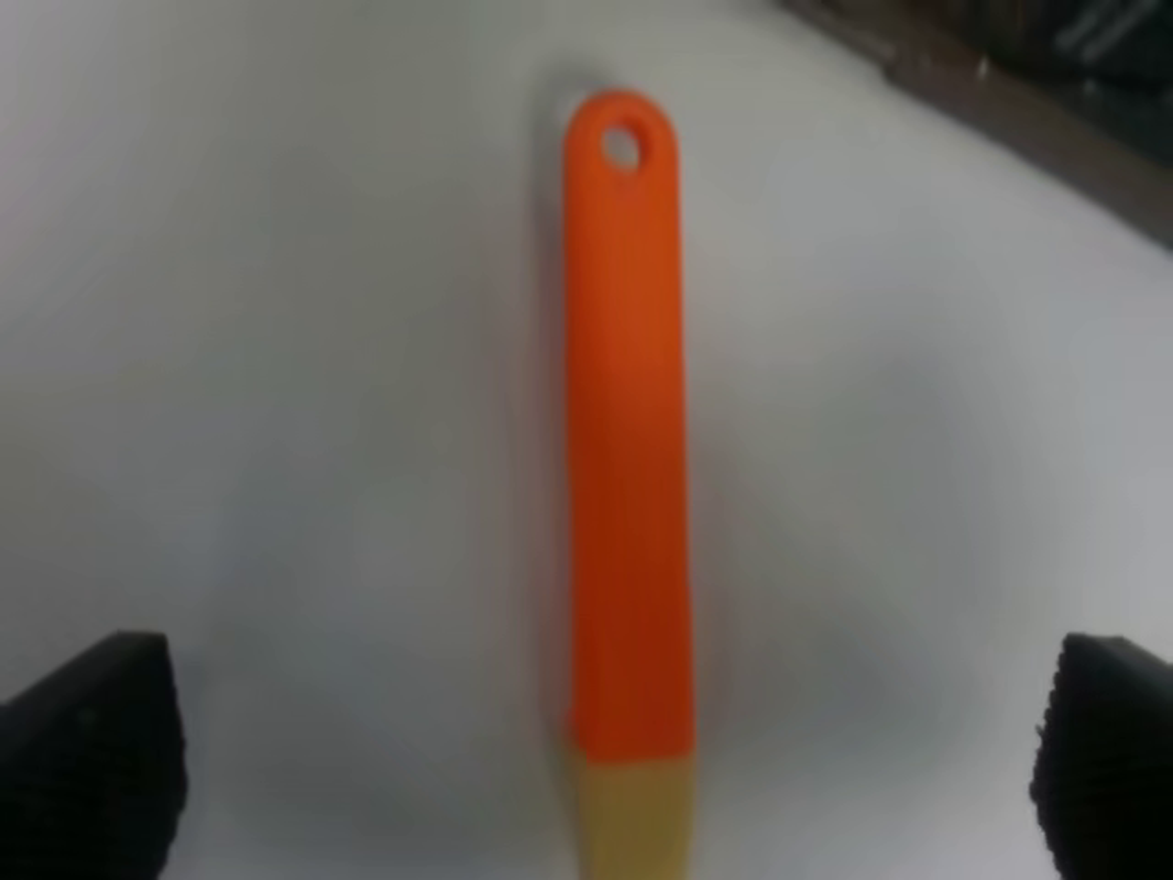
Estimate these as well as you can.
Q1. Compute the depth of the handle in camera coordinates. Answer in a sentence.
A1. Along the camera's viewing axis, the handle is 13 cm out.

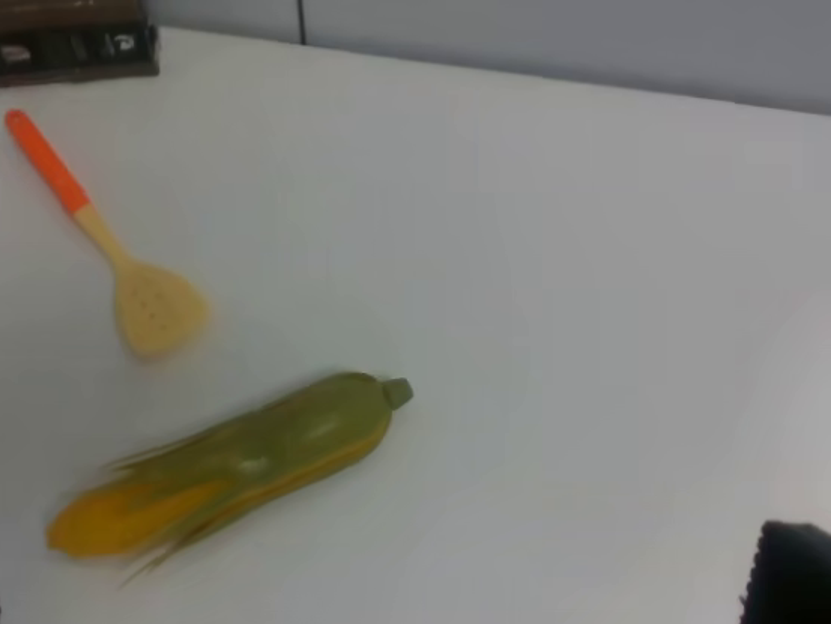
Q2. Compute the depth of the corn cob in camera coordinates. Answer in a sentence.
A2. Along the camera's viewing axis, the corn cob is 47 cm out.

